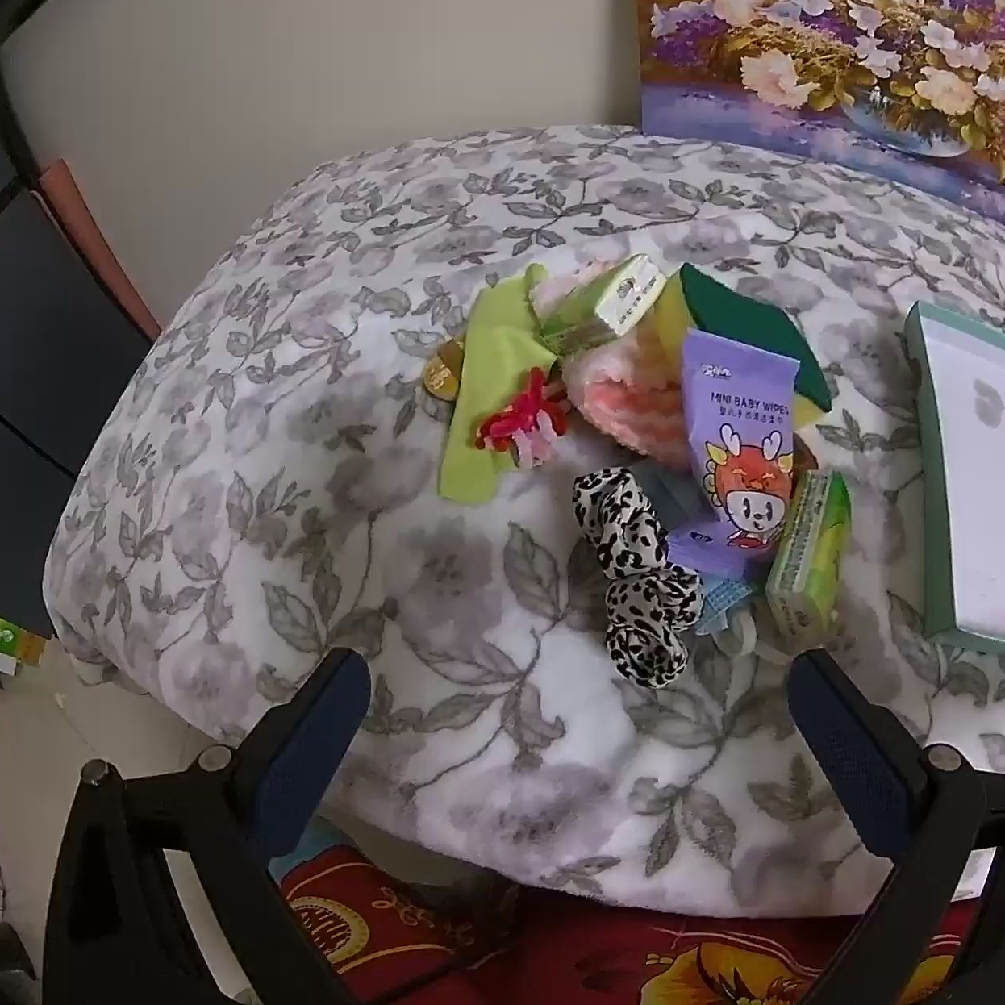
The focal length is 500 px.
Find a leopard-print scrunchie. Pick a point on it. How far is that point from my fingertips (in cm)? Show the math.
Where the fingertips would meet: pixel (574, 639), depth ~ 13.1 cm
Leopard-print scrunchie: pixel (656, 598), depth ~ 18.7 cm
Ahead = object depth - fingertip depth = 18.7 - 13.1 = 5.6 cm
Right of the fingertips ~ 3.1 cm
Down from the fingertips ~ -0.1 cm
Total distance = sqrt(ahead**2 + right**2 + down**2) = sqrt(5.6**2 + 3.1**2 + (-0.1)**2) = 6.4 cm
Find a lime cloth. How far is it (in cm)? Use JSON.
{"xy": [503, 348], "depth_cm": 27.8}
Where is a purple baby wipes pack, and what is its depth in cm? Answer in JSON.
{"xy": [736, 391], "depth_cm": 18.7}
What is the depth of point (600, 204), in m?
0.38
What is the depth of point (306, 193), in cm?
49.9
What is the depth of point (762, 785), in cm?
18.3
